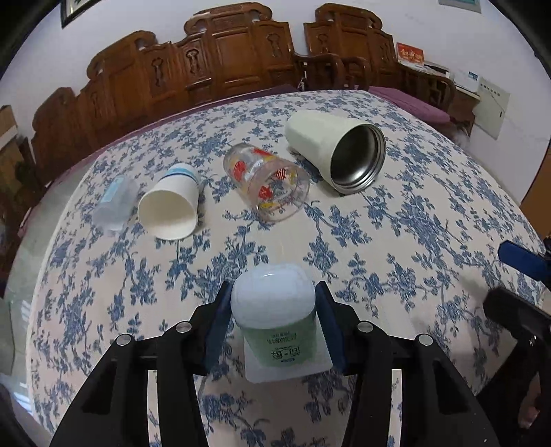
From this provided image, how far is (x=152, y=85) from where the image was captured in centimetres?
87.2

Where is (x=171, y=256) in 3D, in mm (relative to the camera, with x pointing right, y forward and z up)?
(-116, 217, -26)

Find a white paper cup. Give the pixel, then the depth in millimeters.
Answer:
(170,206), 206 millimeters

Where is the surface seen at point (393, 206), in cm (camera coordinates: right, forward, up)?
(14.6, 23.2, 3.4)

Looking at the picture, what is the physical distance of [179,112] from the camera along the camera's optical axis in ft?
3.31

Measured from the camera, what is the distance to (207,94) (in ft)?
3.27

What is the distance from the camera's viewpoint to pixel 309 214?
0.774 ft

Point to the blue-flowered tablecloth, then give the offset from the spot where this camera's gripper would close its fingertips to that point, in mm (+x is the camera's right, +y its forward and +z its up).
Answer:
[396, 240], offset (131, 71, 27)

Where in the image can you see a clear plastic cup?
[115, 203]

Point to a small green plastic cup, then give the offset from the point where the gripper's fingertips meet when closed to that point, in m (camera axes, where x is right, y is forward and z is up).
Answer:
(275, 319), offset (0.001, -0.033, -0.007)

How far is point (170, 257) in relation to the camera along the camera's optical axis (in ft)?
0.71

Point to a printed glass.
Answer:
(267, 180)

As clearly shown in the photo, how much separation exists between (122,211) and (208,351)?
0.27 m

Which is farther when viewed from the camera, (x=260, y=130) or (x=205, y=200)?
(x=260, y=130)

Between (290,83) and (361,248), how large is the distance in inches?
49.49

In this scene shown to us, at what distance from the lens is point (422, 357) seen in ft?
0.17

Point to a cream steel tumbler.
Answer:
(338,148)

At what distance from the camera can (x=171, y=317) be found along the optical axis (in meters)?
0.17

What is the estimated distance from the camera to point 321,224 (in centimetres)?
22.6

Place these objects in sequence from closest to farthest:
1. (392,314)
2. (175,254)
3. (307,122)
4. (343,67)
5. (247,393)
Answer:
(247,393) → (392,314) → (175,254) → (307,122) → (343,67)

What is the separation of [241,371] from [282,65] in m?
1.40

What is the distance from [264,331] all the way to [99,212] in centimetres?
28.3

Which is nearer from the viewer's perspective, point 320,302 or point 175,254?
point 320,302
